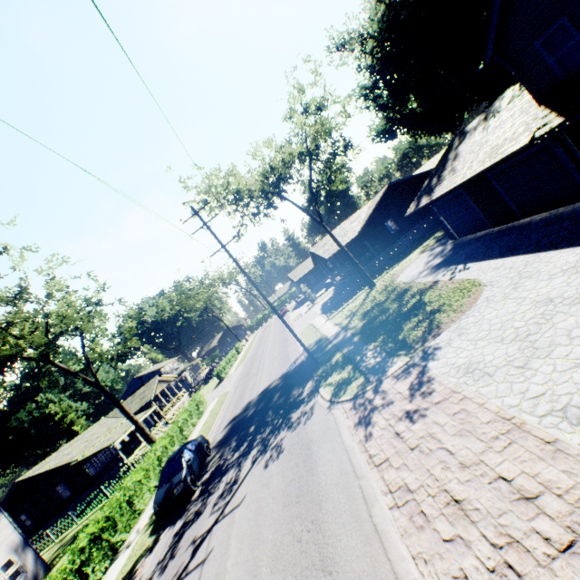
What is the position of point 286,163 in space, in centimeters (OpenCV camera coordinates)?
(-27, -1092, 2505)

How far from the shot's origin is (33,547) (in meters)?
19.5

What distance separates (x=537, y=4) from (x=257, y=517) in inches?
718

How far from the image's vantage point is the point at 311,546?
652 centimetres

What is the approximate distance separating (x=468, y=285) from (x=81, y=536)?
20404mm

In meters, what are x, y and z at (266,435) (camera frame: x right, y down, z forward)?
(-1.10, 6.89, 13.74)

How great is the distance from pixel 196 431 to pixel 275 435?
14647 mm

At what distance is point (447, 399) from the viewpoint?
7.56 meters

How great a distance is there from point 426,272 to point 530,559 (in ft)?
54.0

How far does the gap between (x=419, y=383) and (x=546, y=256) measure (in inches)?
264

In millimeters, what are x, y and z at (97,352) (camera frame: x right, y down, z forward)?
(-18915, 6097, 28484)

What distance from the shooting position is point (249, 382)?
27.3 metres

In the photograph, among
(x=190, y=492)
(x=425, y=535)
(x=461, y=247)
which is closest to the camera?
(x=425, y=535)

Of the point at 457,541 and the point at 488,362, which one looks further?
the point at 488,362

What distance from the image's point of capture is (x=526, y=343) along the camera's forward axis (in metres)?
7.35

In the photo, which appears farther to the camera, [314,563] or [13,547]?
[13,547]

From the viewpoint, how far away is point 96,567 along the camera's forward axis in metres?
12.4

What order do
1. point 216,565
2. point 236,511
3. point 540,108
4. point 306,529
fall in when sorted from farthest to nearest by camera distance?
point 540,108
point 236,511
point 216,565
point 306,529

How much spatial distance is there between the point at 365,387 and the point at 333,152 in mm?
18131

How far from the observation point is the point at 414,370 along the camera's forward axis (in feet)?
32.2

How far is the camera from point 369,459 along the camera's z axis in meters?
7.62

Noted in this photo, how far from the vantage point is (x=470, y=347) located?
8781 millimetres

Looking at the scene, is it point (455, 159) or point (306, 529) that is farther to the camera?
point (455, 159)
